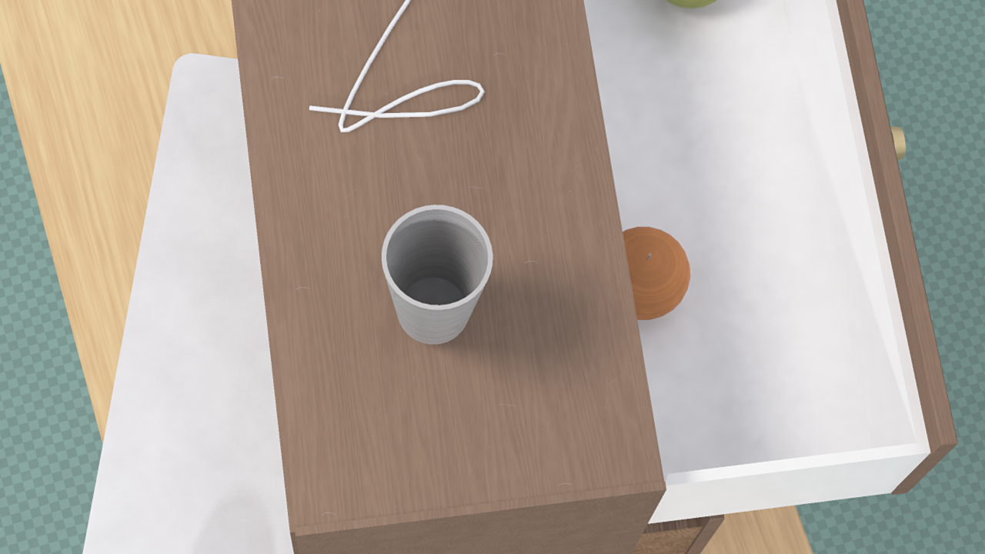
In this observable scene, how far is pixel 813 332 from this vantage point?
1633 millimetres

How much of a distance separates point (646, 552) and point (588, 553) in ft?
0.325

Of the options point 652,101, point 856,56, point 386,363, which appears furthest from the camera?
point 652,101

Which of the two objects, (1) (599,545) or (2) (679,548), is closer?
(1) (599,545)

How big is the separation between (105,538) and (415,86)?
480mm

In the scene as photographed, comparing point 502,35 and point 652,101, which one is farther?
point 652,101

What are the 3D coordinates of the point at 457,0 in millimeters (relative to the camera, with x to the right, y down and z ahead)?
(-25, -199, 1536)

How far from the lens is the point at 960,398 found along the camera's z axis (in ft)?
9.045

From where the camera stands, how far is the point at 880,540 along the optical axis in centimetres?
269.1

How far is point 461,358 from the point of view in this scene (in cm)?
144.9

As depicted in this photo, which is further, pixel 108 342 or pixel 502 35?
pixel 108 342

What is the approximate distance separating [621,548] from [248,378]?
14.37 inches

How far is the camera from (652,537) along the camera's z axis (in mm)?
1634

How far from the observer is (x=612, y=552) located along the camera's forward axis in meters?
1.611

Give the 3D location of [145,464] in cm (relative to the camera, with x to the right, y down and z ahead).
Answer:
(-28.4, 15.3, 174.5)

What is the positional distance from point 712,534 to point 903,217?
30.2 centimetres

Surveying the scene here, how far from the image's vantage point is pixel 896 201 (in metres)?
1.511

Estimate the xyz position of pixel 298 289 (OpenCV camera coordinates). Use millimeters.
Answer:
(-133, 9, 1459)

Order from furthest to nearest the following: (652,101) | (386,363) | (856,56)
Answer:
1. (652,101)
2. (856,56)
3. (386,363)

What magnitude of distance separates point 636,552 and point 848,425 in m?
0.202

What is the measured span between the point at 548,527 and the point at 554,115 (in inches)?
11.43

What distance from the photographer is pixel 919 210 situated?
2839 mm

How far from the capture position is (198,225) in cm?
181.4
